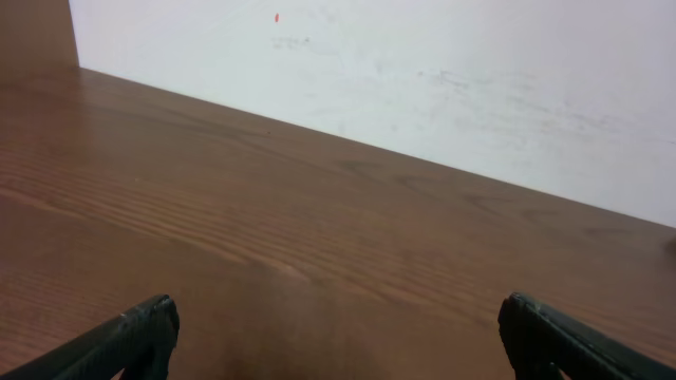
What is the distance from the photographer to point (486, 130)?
23.01 inches

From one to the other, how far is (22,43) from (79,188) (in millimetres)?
357

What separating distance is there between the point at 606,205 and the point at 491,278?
40.4 centimetres

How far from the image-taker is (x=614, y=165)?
1.919ft

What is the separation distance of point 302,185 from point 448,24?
0.328m

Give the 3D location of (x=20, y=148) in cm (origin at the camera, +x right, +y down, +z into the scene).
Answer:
(-36.5, -4.8, 38.6)

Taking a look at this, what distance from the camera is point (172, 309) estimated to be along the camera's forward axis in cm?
9.3

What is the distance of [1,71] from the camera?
50.6 centimetres

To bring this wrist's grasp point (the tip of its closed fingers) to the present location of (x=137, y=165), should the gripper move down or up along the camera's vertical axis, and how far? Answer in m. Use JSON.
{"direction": "up", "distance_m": 0.065}

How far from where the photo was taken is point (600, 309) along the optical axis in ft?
1.256

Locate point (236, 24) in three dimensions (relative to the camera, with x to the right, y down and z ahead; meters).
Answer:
(-0.171, -0.270, 0.554)

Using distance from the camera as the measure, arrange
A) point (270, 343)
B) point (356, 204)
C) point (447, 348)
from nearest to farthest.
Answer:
point (270, 343)
point (447, 348)
point (356, 204)

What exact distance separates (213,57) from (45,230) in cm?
39.1

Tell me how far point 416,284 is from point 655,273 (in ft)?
1.266

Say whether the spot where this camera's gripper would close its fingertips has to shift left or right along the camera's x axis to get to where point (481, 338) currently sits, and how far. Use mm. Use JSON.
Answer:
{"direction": "right", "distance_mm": 129}

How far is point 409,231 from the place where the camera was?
424 mm

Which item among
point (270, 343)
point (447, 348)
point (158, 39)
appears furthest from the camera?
point (158, 39)

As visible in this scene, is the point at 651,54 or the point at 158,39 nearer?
the point at 651,54

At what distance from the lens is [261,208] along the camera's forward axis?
0.396 meters

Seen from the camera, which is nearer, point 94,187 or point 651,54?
point 94,187

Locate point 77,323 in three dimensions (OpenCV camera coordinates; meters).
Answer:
(-0.185, 0.093, 0.238)

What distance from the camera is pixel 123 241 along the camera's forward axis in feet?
1.012

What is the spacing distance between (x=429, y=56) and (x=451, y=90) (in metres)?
0.066

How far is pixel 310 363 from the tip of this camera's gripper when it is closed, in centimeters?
18.6

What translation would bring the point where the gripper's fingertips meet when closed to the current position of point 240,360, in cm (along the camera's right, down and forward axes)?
(-7.1, 8.8, 14.8)

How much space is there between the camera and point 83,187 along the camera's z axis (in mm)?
355

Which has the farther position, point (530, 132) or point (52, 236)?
point (530, 132)
